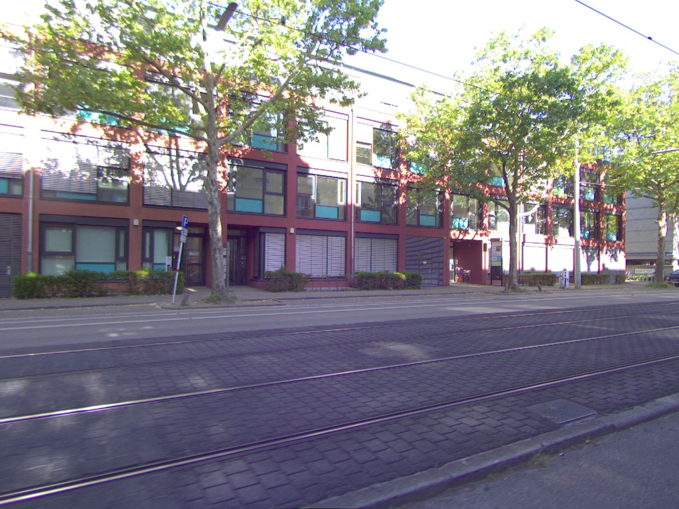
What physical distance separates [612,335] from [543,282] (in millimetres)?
23344

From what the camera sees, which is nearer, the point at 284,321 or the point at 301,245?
the point at 284,321

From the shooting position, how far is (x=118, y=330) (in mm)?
8096

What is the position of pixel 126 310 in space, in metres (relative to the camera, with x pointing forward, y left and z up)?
(12.00, 6.21, -1.57)

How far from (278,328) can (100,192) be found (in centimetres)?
1361

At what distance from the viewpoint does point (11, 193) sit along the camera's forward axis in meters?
15.7

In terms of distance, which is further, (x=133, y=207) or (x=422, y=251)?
(x=422, y=251)

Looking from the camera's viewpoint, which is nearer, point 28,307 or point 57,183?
point 28,307

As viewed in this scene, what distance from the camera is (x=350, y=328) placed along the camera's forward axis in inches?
319

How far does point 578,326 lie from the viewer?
8801 mm

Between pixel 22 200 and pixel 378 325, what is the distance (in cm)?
1538

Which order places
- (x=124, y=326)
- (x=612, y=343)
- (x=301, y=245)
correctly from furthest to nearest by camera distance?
(x=301, y=245) > (x=124, y=326) > (x=612, y=343)

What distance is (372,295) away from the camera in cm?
1865

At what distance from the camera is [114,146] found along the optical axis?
17762mm

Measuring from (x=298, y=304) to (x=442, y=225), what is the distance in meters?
16.4

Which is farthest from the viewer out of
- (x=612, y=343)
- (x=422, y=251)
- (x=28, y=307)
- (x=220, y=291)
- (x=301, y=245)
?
(x=422, y=251)

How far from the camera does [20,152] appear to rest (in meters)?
16.0

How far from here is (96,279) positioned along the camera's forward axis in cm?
1591

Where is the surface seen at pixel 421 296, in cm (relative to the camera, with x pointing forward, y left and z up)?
(1876, -364, -179)

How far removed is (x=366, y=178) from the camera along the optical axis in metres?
24.9

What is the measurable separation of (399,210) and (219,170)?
1125 centimetres

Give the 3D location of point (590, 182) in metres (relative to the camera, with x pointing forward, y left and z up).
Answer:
(37.36, -22.00, 6.05)

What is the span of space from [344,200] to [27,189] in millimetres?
14770
